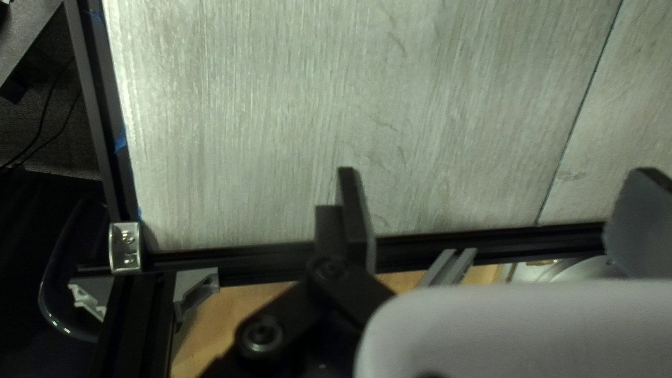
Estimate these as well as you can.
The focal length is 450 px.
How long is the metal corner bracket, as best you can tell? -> 35mm.
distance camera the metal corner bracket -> 304mm.
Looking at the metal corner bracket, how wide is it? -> 21mm.
